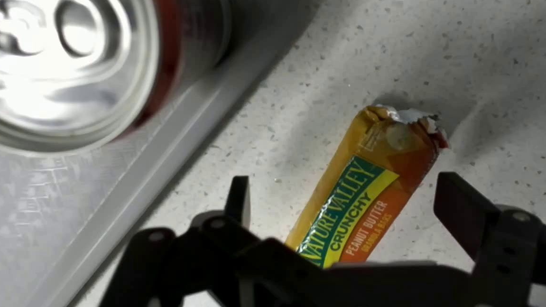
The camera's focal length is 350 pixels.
How far does the camera sit from point x=240, y=135? Use inches. Round it.
Answer: Approx. 7 inches.
From the camera, how far is point x=462, y=36? Use inches. Round it.
Answer: Approx. 7 inches.
I want to know how far point x=348, y=92 is from the camera. Use inches. Round it.
Answer: Approx. 7 inches.
Estimate depth: point x=417, y=133. Use inches. Round it.
Answer: Approx. 6 inches.
